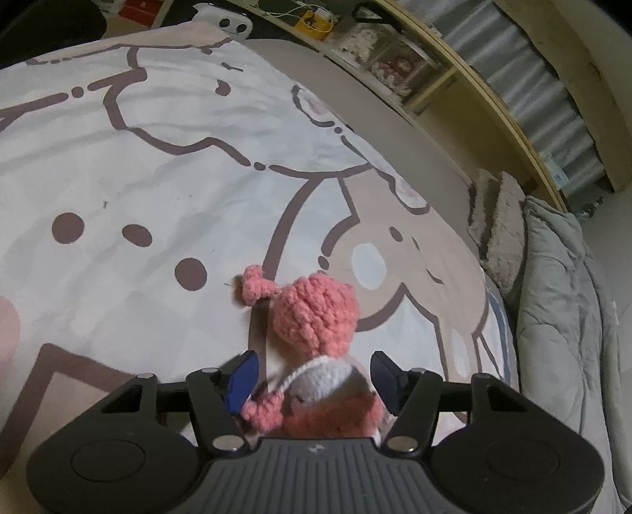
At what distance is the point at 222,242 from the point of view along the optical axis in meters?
0.187

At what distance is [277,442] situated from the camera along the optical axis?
62mm

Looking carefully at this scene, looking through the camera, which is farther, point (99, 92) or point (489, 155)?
point (489, 155)

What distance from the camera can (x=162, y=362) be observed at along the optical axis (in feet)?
0.422

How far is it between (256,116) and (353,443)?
13.22 inches

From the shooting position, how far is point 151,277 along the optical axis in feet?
0.477

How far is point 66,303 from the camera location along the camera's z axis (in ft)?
0.343

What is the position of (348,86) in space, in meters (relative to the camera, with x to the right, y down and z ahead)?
(0.088, -0.539, 0.648)

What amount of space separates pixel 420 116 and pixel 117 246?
1220mm

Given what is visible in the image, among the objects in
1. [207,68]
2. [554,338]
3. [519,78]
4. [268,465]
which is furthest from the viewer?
[519,78]

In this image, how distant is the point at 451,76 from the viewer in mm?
680

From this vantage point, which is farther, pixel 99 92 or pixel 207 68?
pixel 207 68

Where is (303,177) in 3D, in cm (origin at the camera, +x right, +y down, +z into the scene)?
(-1.2, -11.4, 28.7)

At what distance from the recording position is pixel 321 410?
0.442 ft

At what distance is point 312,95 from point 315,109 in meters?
0.045

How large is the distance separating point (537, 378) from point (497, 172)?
95.8cm

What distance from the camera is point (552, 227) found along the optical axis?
1.949 feet

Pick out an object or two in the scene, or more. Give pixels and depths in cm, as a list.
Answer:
- all-pink crochet toy [316,312]: 15.5 cm
- pink-and-white crochet toy [327,395]: 13.9 cm
